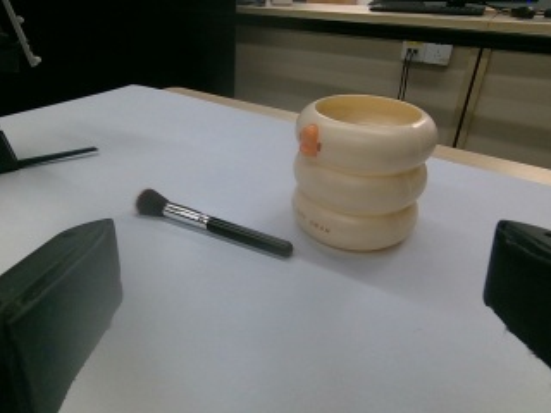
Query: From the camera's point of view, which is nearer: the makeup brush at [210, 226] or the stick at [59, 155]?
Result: Should be the makeup brush.
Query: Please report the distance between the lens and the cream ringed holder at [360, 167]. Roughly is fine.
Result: I'd estimate 0.25 m.
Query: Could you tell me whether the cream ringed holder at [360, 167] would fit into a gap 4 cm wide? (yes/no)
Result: no
